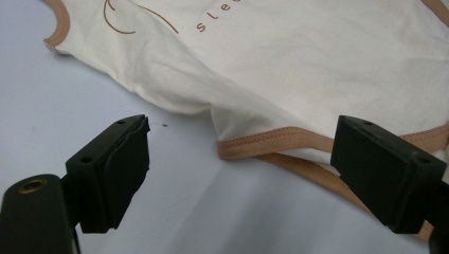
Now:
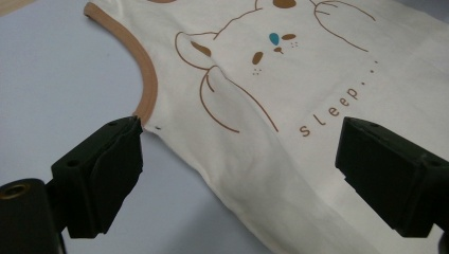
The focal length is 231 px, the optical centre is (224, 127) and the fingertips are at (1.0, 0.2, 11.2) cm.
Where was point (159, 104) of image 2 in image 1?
[72, 33]
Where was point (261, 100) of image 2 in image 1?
[158, 10]
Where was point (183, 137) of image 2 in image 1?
[93, 51]
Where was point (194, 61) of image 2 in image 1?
out of view
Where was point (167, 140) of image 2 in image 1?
[81, 57]
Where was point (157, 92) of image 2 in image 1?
[69, 24]
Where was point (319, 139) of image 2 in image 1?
[213, 30]
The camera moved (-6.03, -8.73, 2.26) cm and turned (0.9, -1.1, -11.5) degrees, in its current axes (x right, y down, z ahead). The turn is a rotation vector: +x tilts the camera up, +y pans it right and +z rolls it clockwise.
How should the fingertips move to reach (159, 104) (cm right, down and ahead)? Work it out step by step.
In image 1: (72, 33)
Lens distortion: small
With the camera's turn undone = (72, 33) rotated by (-0.9, 1.1, 11.5) degrees = (100, 11)
Shift in y = 11 - 104 = -93 px
Pixels from centre = 11 - 127 = -116 px
Depth = (focal length * move down - pixels from centre * move ahead) / shift = (231 * (-8.73) - (-116) * 2.26) / (-93) = (-2016.63 - (-262.16)) / (-93) = -1754.47 / (-93) = 18.9 cm
Right of the camera = (x - centre x) * depth / focal length = (159 - 224) * 18.9 / 231 = -5.3 cm
Down from the camera = (y - centre y) * depth / focal length = (104 - 127) * 18.9 / 231 = -1.9 cm
From the fingertips = (right, down, depth) - fingertips = (-5.3, -1.9, 18.9) - (1.0, 0.2, 11.2) = (-6.3, -2.1, 7.7) cm
Would closing now pinch that exact spot? no
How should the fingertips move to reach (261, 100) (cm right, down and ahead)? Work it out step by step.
In image 1: (158, 10)
Lens distortion: small
With the camera's turn undone = (158, 10) rotated by (-0.9, 1.1, 11.5) degrees = (187, 5)
Shift in y = 5 - 100 = -95 px
Pixels from centre = 5 - 127 = -122 px
Depth = (focal length * move down - pixels from centre * move ahead) / shift = (231 * (-8.73) - (-122) * 2.26) / (-95) = (-2016.63 - (-275.72)) / (-95) = -1740.91 / (-95) = 18.3 cm
Right of the camera = (x - centre x) * depth / focal length = (261 - 224) * 18.3 / 231 = 2.9 cm
Down from the camera = (y - centre y) * depth / focal length = (100 - 127) * 18.3 / 231 = -2.1 cm
From the fingertips = (right, down, depth) - fingertips = (2.9, -2.1, 18.3) - (1.0, 0.2, 11.2) = (1.9, -2.3, 7.1) cm
Would closing now pinch that exact spot? no
